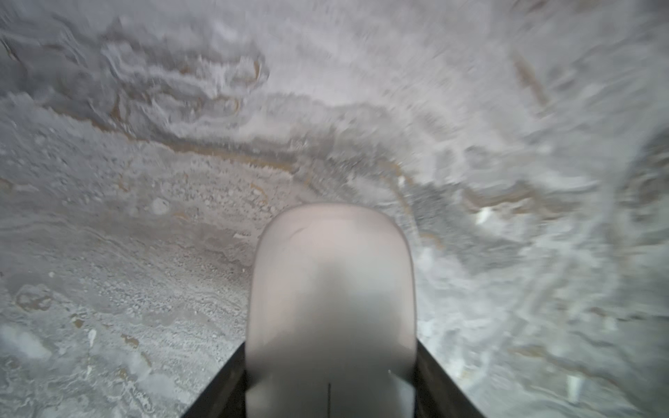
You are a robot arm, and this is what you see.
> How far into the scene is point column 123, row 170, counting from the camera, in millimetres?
approximately 144 mm
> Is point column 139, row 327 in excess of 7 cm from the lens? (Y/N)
Y
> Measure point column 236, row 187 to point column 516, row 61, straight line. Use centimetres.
approximately 20.4 cm
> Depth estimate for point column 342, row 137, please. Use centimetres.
approximately 15.2 cm
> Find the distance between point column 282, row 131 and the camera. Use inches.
approximately 5.9 in
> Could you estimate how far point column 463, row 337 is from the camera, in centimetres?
approximately 15.8 cm
